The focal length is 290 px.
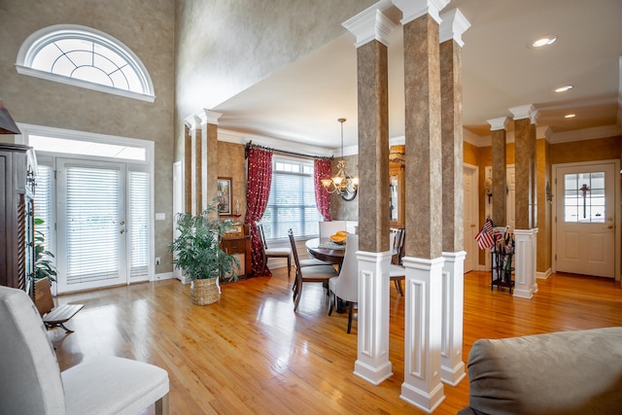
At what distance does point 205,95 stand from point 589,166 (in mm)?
6809

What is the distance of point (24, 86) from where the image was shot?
4.04 meters

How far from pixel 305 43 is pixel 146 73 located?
376 centimetres

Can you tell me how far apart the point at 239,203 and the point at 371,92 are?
4003 mm

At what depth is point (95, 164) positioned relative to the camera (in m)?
4.59

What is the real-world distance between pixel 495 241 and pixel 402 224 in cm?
172

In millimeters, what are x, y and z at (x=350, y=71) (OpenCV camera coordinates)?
(420, -1451, 3094)

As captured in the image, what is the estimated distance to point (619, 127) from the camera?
491cm

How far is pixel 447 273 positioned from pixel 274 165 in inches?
186

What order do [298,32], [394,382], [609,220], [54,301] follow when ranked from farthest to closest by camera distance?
[609,220], [54,301], [298,32], [394,382]

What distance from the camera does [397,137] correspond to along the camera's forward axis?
5.92 meters

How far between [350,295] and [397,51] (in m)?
2.40

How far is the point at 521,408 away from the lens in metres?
0.86

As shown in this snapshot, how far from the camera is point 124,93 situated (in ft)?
15.9

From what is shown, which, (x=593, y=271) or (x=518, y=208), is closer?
(x=518, y=208)

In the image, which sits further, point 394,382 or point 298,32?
point 298,32

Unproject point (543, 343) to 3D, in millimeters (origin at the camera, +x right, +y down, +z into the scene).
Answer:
(812, 475, 1012)

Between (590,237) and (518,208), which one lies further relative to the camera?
(590,237)

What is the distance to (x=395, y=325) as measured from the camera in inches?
124

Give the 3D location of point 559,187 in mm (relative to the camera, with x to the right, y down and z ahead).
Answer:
(4803, -395, 5609)

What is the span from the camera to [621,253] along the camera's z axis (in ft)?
16.1

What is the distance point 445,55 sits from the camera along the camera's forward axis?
2.21 m

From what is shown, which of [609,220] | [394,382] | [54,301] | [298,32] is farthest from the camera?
[609,220]
